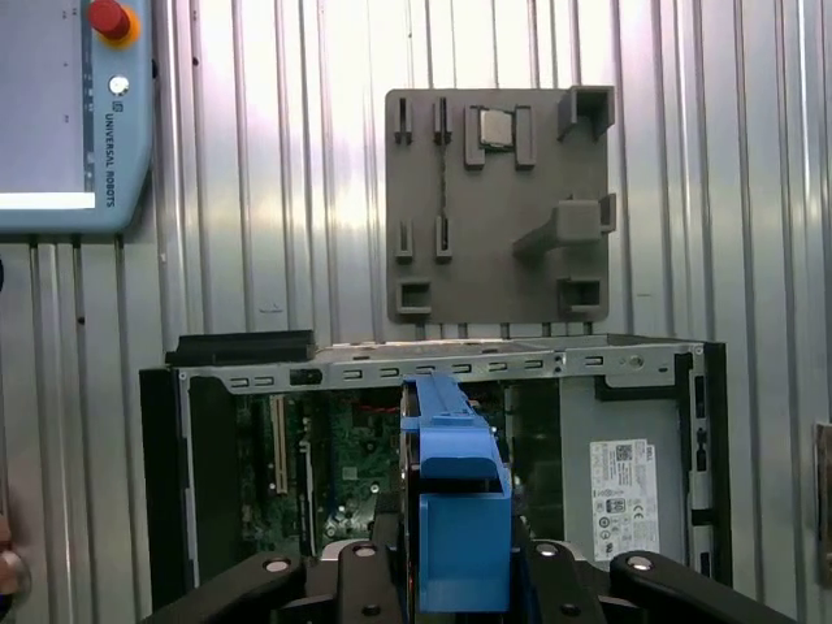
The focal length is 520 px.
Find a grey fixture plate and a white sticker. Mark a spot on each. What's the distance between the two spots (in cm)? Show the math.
Grey fixture plate: at (501, 260), depth ≈ 48.2 cm
White sticker: at (623, 497), depth ≈ 33.1 cm
Offset in the image plane ≈ 17.8 cm
Depth offset = 48.2 − 33.1 = 15.1 cm
Total distance = √(offset in the image plane² + depth offset²) = √(17.8² + 15.1²) = 23.3 cm
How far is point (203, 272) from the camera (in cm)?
48.4
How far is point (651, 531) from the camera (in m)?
0.332
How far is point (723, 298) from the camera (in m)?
0.493
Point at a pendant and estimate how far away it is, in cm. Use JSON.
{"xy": [66, 118], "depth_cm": 44.9}
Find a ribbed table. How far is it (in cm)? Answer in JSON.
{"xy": [260, 194], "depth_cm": 48.4}
